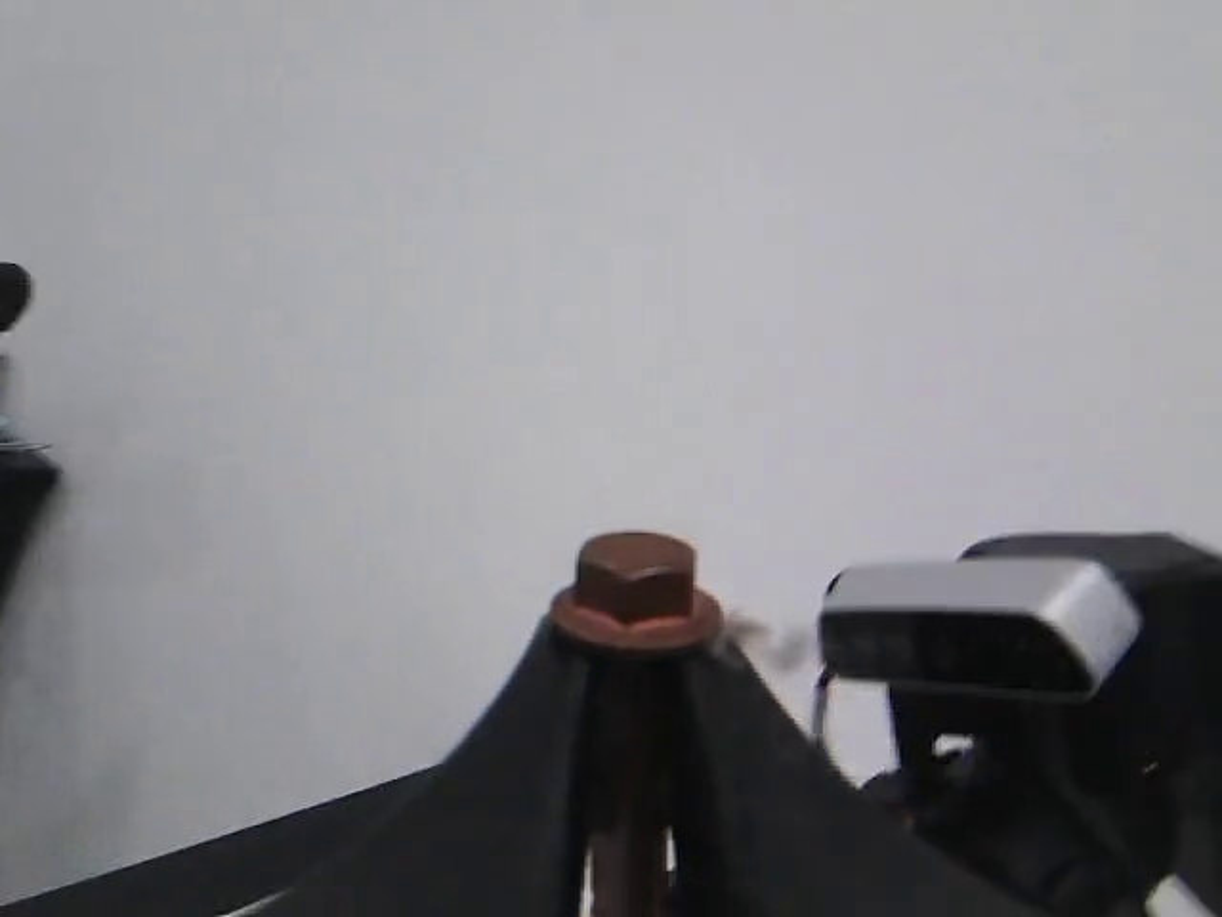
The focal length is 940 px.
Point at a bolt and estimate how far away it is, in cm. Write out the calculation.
Position in the image: (634, 583)
Edges: (575, 577), (694, 577)
Size in pixels = 694 − 575 = 119 px
Actual size ≈ 1.4 cm
Distance = focal length × actual size / size in pixels = 940 × 1.4 / 119 = 11.1 cm
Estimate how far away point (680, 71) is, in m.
0.677
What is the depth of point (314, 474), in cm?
80.9
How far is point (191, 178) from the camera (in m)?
0.840
